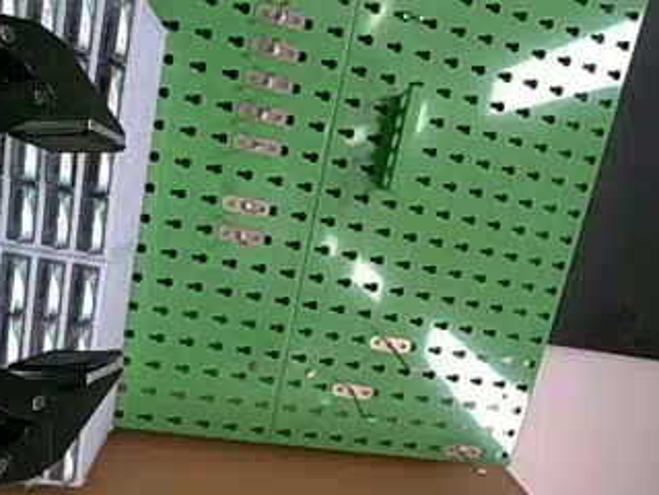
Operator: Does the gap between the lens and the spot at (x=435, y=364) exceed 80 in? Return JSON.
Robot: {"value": false}
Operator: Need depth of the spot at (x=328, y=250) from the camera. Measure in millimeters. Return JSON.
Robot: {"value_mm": 762}
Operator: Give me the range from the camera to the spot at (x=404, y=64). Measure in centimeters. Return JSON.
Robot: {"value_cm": 72.2}
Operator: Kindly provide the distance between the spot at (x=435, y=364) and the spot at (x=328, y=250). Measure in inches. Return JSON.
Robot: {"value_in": 11.7}
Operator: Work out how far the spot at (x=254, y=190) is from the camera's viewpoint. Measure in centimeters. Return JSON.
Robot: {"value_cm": 71.7}
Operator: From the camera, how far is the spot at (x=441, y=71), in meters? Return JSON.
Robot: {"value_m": 0.732}
